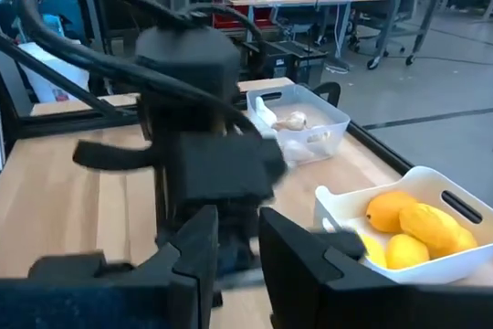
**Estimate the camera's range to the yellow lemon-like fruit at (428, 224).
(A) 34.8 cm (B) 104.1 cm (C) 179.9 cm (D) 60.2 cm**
A

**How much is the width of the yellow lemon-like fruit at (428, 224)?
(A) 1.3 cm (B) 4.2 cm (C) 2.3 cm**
B

